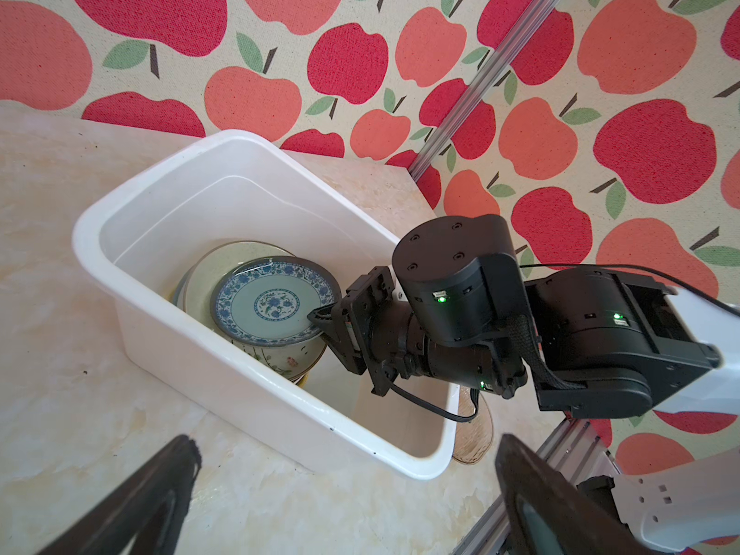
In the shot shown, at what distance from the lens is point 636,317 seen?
0.645ft

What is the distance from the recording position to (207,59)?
0.472m

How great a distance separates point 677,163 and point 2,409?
0.977 meters

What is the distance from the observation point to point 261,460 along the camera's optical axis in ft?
1.117

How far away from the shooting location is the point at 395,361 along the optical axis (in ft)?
0.855

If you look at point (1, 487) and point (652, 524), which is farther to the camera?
point (652, 524)

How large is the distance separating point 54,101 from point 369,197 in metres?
0.570

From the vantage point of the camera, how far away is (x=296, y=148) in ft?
2.291

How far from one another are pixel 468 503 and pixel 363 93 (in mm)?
732

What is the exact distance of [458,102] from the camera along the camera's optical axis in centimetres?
84.8

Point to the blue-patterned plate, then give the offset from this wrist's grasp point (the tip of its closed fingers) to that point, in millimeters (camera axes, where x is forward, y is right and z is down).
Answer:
(275, 300), offset (265, -104, -24)

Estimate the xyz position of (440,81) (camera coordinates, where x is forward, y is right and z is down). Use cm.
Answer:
(76.2, 16.7, -44.7)

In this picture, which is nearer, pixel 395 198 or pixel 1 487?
pixel 1 487

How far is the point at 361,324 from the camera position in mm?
265

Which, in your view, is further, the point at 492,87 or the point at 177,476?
the point at 492,87

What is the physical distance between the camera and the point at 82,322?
1.013ft

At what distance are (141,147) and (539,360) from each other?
590mm

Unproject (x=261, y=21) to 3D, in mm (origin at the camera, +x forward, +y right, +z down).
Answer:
(472, -174, -381)
